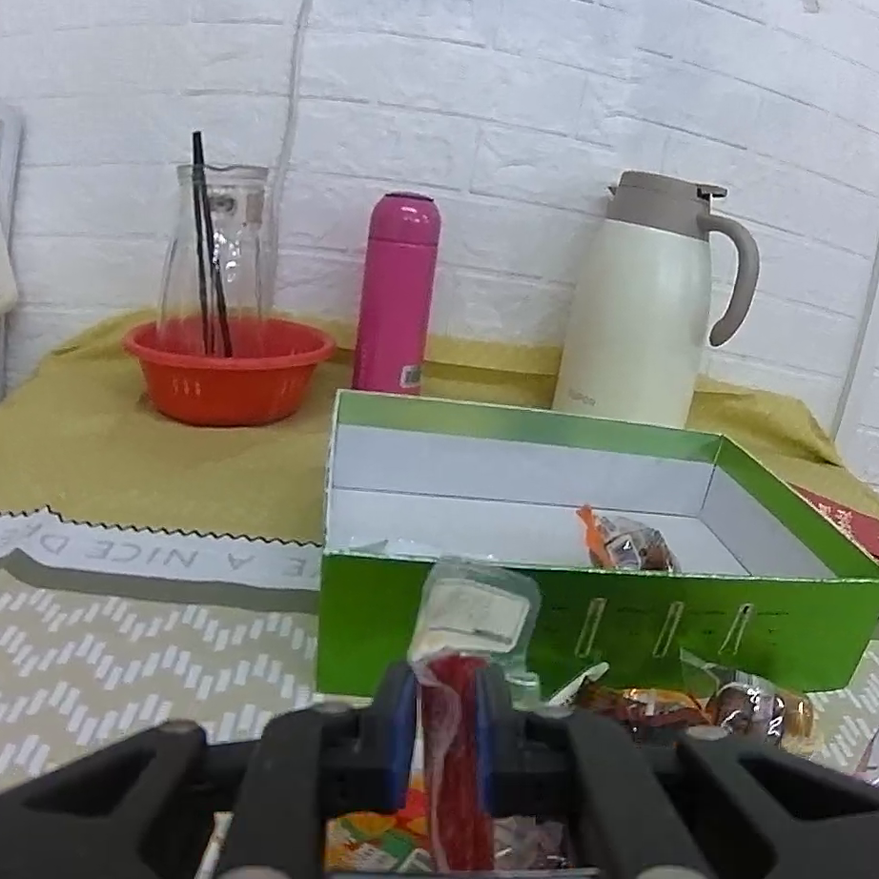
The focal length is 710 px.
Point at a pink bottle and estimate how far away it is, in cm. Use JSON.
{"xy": [398, 291], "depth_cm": 58.4}
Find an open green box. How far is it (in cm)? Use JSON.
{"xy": [598, 636], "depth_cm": 28.8}
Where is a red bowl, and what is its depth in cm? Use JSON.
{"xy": [231, 367], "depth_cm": 49.2}
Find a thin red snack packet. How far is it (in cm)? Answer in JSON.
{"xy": [457, 760], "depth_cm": 12.4}
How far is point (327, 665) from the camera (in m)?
0.28
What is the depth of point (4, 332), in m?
0.62
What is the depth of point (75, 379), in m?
0.58
